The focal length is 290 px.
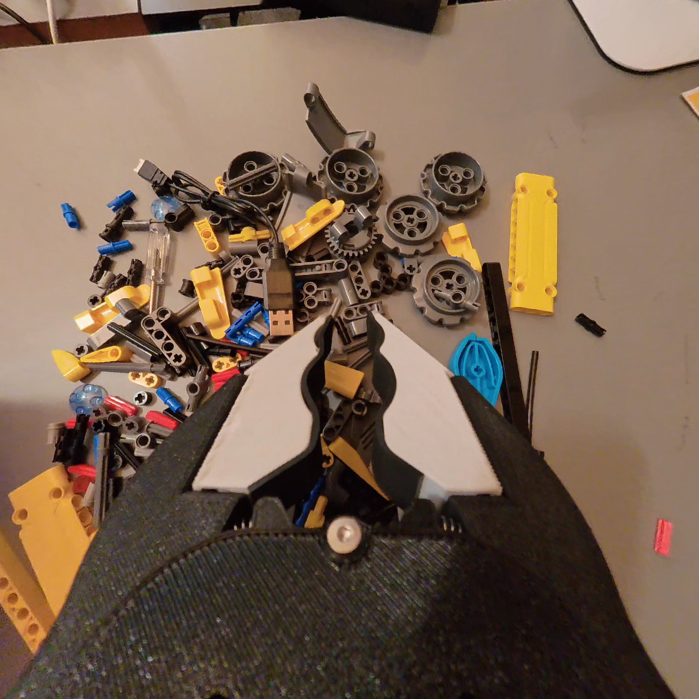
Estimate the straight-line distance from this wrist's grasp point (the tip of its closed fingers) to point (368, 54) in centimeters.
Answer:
20.0

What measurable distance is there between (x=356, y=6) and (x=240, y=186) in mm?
167

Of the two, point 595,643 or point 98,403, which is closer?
point 595,643

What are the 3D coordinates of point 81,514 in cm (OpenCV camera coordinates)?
(-12.6, 7.8, 13.8)

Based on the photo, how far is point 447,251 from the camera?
17.6 cm

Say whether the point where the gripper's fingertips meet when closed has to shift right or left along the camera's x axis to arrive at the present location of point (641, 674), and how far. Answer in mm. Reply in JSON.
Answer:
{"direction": "right", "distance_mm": 41}

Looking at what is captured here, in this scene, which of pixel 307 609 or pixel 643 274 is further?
pixel 643 274

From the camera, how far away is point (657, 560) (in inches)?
5.78

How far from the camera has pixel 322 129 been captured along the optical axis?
171mm

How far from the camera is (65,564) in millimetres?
130

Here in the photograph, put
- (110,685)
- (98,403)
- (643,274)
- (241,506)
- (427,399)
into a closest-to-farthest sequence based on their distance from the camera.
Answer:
(110,685) < (241,506) < (427,399) < (98,403) < (643,274)

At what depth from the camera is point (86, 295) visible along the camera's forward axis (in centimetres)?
16.4

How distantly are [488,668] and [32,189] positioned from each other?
284mm

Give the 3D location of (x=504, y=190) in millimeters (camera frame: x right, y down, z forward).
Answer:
(99, -102, 188)

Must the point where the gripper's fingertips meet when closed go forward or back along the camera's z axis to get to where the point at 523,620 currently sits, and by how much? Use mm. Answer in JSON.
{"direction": "back", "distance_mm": 110}

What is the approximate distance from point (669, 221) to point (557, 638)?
0.258 meters

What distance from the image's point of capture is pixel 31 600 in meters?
0.129

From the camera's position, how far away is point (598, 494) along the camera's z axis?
15.3cm

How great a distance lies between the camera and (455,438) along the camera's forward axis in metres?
0.075

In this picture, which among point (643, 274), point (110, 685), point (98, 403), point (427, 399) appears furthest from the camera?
point (643, 274)

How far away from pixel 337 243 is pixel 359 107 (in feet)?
0.369

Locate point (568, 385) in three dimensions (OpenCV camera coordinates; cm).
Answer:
(12.3, 2.0, 16.4)

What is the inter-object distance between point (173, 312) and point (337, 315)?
0.088m

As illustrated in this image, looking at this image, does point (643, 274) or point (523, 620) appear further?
point (643, 274)

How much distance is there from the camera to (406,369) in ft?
0.324

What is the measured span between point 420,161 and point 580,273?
12.1 centimetres

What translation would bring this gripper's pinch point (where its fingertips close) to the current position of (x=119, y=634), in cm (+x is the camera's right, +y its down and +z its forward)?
(-3.2, 5.4, -11.1)
